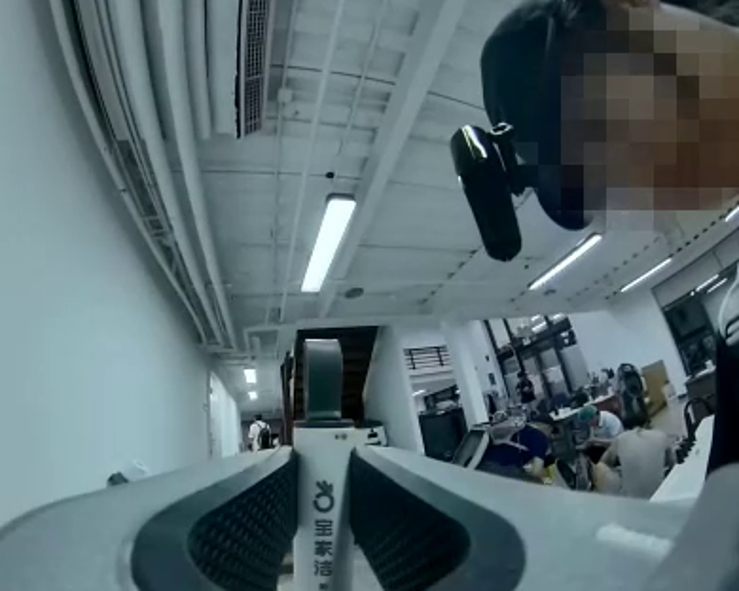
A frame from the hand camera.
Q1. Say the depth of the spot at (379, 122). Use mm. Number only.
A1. 1714

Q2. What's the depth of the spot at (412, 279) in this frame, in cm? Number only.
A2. 368.6

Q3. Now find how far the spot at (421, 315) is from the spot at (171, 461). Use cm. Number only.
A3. 363.0

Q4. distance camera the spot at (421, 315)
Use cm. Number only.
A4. 429.9

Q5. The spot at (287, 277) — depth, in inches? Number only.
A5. 108.1

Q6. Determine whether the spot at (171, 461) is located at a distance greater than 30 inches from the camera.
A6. Yes

